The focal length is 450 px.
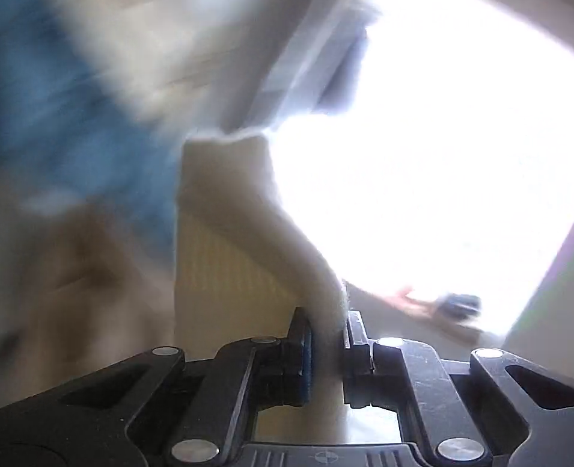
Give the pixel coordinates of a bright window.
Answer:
[446,155]

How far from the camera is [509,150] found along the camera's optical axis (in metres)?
2.330

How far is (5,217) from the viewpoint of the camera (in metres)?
0.411

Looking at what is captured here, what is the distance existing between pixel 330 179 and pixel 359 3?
1.045 m

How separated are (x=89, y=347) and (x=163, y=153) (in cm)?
71.8

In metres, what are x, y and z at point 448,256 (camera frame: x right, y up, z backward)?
(0.907, -0.136, -2.439)

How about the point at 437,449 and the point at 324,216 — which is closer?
the point at 437,449

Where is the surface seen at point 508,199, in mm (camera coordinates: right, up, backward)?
(1258, 187, -2346)

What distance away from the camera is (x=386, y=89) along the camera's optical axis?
97.62 inches

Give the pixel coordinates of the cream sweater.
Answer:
[254,204]

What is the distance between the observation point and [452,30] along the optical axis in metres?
2.326

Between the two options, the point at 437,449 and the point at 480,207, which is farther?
the point at 480,207

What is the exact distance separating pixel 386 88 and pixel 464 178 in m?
0.691

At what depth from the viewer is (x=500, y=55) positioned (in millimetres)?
2277

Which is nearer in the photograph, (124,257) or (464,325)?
(124,257)

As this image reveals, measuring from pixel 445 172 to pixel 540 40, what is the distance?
94.0 cm

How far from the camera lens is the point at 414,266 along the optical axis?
2517 millimetres

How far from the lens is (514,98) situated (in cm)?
229.7

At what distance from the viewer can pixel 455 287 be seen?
2410 mm
